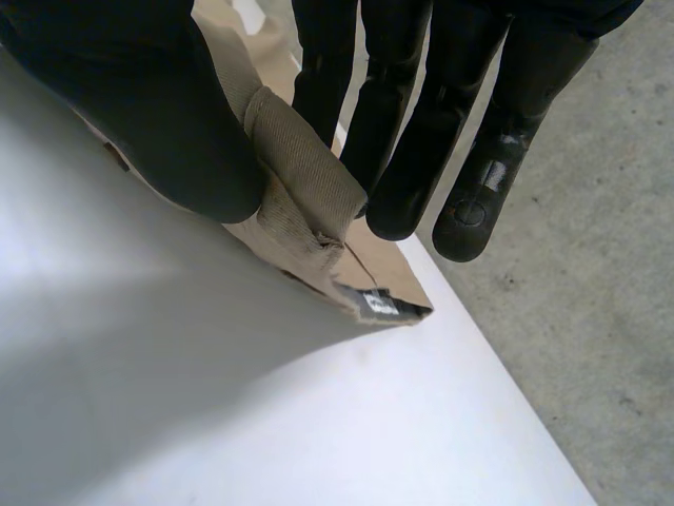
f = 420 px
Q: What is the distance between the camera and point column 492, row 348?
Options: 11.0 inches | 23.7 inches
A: 23.7 inches
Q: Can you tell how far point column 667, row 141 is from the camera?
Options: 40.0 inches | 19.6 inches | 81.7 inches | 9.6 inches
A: 19.6 inches
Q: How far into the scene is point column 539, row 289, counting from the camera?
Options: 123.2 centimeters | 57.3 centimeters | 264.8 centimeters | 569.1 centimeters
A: 57.3 centimeters
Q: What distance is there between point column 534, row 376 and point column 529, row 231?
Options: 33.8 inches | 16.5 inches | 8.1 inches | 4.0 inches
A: 8.1 inches
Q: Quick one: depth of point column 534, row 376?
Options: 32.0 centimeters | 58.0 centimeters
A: 58.0 centimeters
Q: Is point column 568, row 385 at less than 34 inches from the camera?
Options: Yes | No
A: Yes
